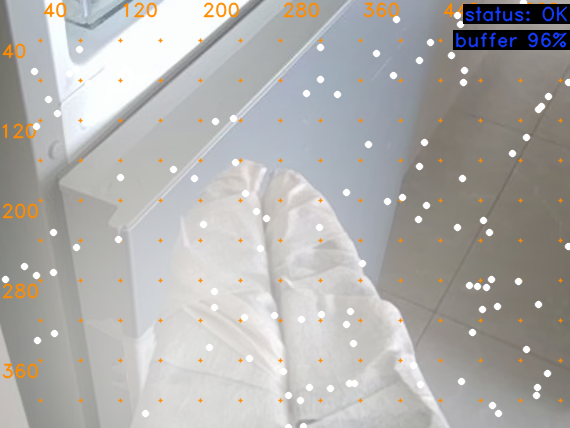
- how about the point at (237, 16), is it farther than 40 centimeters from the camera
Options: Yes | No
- Yes
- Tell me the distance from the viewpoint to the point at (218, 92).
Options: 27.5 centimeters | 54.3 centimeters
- 54.3 centimeters
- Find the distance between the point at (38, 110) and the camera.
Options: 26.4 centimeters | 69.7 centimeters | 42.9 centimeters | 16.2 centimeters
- 42.9 centimeters
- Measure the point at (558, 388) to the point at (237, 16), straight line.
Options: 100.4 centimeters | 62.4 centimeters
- 100.4 centimeters
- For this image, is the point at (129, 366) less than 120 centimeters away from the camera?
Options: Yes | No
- Yes
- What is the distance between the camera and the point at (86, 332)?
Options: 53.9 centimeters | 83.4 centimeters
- 53.9 centimeters
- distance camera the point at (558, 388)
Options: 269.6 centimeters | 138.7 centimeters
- 138.7 centimeters
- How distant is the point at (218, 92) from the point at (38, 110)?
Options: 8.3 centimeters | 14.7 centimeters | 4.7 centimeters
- 14.7 centimeters
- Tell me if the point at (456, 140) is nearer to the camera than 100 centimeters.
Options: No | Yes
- No
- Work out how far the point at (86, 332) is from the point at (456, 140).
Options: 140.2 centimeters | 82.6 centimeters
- 140.2 centimeters
